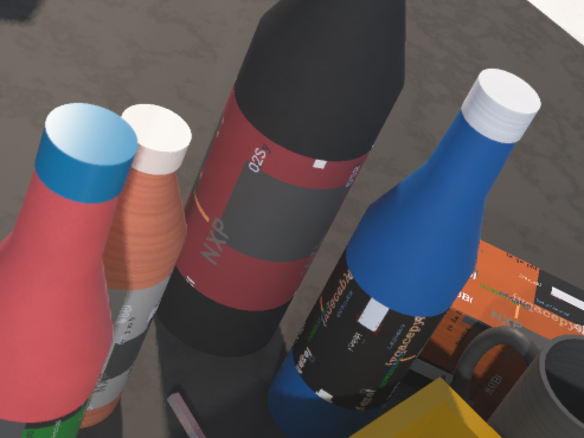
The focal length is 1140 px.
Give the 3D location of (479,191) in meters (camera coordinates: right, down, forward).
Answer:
(0.084, -0.013, 0.511)

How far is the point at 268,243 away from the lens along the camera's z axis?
0.582 meters

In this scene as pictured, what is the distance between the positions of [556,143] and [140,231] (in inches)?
21.15

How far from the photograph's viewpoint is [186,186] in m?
0.735

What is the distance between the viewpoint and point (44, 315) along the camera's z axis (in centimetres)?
39.9

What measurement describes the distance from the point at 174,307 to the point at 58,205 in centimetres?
26.1

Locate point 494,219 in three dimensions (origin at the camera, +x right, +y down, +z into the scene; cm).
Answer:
(14.8, 0.0, 83.0)

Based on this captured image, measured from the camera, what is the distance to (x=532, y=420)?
0.549 m

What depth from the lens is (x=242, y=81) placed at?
0.551 metres

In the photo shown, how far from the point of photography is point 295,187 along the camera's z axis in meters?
0.557

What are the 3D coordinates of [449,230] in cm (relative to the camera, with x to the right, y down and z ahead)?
(7.2, 0.5, 51.9)

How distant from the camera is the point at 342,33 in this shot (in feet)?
1.684

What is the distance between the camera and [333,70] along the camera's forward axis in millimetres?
518

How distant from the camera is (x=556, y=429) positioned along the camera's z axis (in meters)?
0.539
